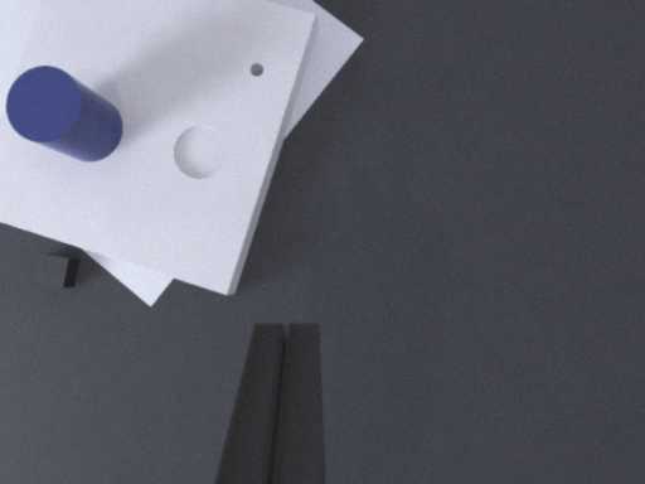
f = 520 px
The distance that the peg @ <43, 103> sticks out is 0.06 metres.
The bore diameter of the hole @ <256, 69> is 0.01 metres.
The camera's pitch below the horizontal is 85 deg.
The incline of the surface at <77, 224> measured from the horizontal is 0 deg.
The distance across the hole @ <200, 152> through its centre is 0.04 metres.
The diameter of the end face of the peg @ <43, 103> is 0.05 metres.
